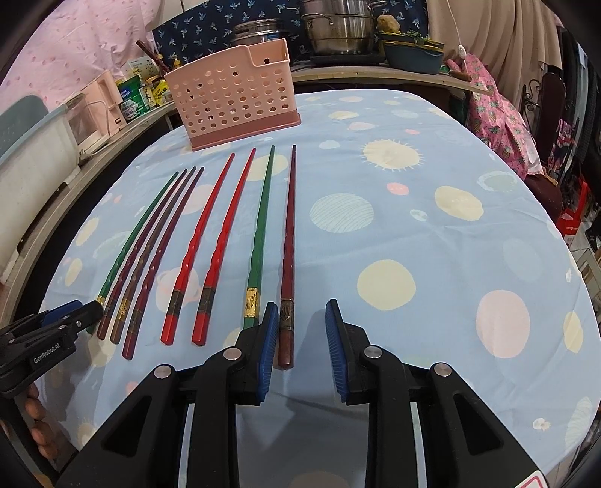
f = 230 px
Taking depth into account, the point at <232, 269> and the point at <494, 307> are 7 inches apart.
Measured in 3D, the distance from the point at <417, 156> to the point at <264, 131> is 9 inches.
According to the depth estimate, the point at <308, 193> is 8 inches from the camera.
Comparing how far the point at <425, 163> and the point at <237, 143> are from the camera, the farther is the point at <237, 143>.
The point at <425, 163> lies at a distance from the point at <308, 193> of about 5 inches.
